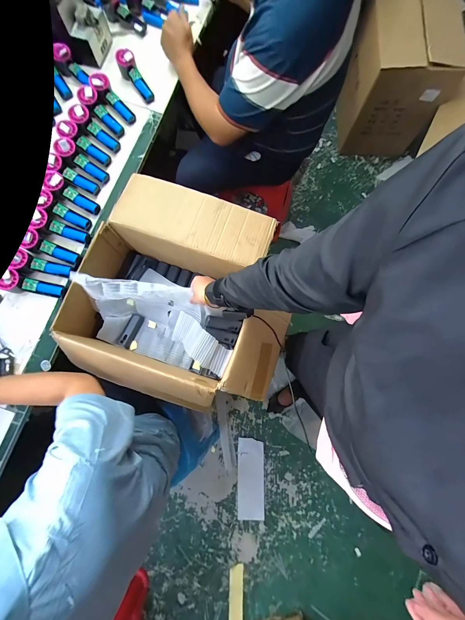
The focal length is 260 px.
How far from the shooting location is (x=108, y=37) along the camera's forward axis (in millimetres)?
851

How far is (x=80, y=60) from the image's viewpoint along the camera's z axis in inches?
32.24

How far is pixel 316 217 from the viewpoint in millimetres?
1568

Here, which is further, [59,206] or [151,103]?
[151,103]

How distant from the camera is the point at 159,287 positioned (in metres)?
0.669

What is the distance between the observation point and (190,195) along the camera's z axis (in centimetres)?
67.8

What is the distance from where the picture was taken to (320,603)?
3.961 feet

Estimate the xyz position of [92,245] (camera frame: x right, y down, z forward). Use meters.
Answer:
(-0.359, -0.166, 0.667)

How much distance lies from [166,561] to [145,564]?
0.095m

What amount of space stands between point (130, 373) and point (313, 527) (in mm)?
1261

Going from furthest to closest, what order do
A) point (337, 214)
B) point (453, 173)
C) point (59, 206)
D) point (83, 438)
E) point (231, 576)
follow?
point (337, 214) > point (231, 576) > point (59, 206) > point (83, 438) > point (453, 173)

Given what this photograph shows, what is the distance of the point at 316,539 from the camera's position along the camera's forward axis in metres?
1.245

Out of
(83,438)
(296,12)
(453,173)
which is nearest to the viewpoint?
(453,173)

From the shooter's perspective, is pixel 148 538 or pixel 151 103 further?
pixel 148 538

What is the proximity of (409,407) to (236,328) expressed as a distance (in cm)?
58.2

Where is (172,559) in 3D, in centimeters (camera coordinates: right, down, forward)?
(-28.4, 118.5, 124.0)

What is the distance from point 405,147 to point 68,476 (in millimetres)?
2218

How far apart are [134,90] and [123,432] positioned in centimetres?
99.7

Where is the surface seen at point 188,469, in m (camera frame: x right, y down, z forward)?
(-0.159, 0.579, 0.946)

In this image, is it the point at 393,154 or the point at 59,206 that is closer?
the point at 59,206

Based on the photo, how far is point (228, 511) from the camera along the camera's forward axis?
1282mm

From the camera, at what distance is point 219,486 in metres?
1.294

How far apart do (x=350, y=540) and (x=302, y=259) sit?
157.1 cm
